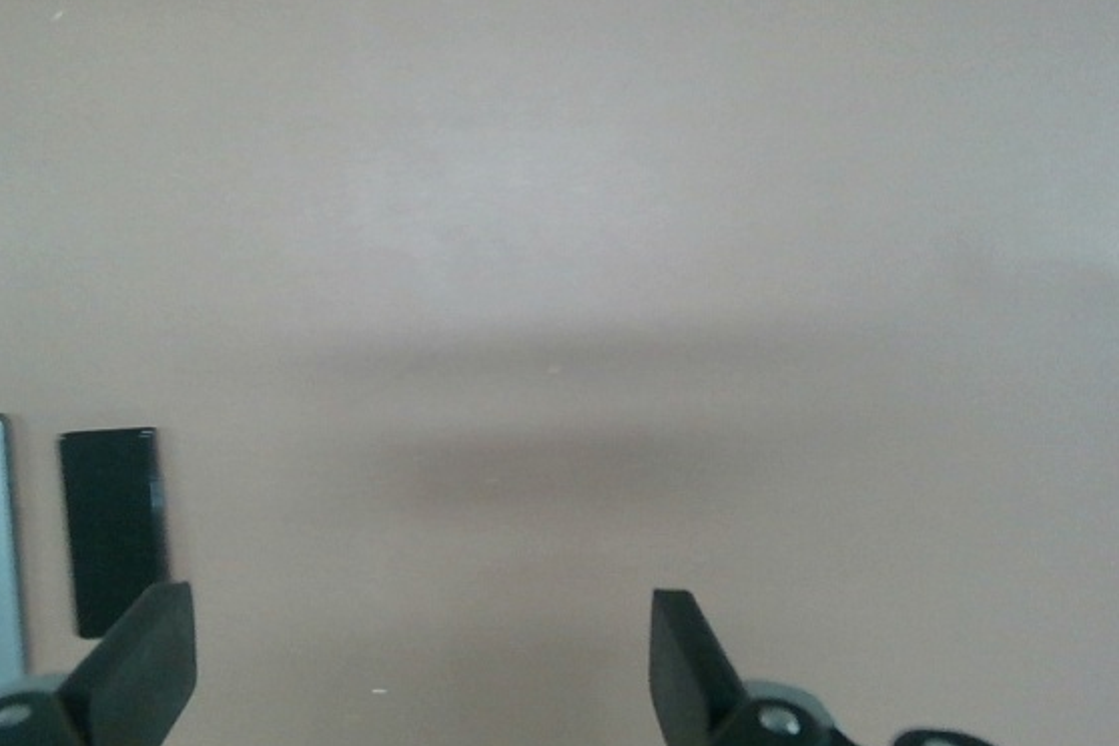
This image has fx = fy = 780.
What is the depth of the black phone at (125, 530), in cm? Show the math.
Physical span: about 7.4 cm
Edge pixels: (69, 536), (165, 526)
Span in the image = sqrt((165 - 69)^2 + (536 - 526)^2) = 97 px
Distance = focal length * physical span / span in the image = 780 * 7.4 / 97 = 59.5 cm
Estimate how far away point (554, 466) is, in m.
0.566
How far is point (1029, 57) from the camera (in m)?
0.533
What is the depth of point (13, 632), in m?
0.583
